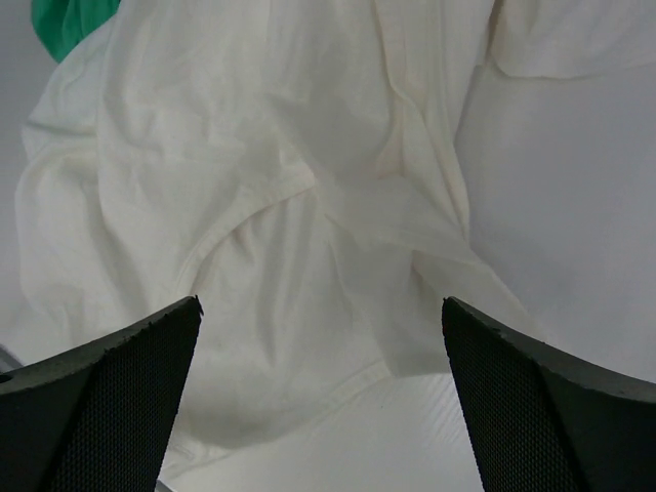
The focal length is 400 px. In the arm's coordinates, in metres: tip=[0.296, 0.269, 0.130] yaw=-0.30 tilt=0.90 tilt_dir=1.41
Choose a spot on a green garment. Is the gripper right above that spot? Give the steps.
Green garment: pixel (63, 23)
Where the gripper would land: (350, 284)
Gap right in the image ≈ -0.203 m
Gap up in the image ≈ 0.182 m
Image right, in the arm's axes = (cos(yaw), sin(yaw)) = (cos(-0.30), sin(-0.30)) = (0.955, -0.296)
Image up, in the arm's axes = (-sin(yaw), cos(yaw)) = (0.296, 0.955)
Move = gap right × image right + gap up × image up = -0.203 × (0.955, -0.296) + 0.182 × (0.296, 0.955) = (-0.140, 0.234) m
New position = tip + move = (0.296, 0.269) + (-0.140, 0.234) = (0.156, 0.503) m
Distance to move = √((-0.140)² + 0.234²) = 0.273 m
Lined up (within 0.02 m)? 0.273 ≥ 0.02, so no
